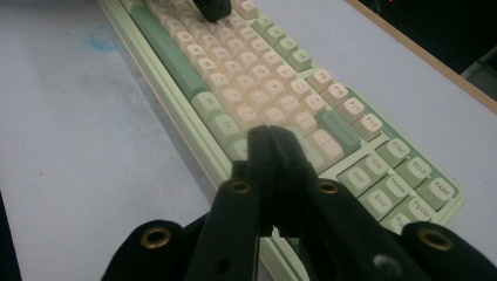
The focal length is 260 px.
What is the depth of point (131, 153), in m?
0.173
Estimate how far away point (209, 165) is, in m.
0.167
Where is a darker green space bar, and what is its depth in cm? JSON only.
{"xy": [190, 83], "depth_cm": 18.7}
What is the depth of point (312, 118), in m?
0.193
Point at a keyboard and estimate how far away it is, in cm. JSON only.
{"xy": [235, 79], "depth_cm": 20.2}
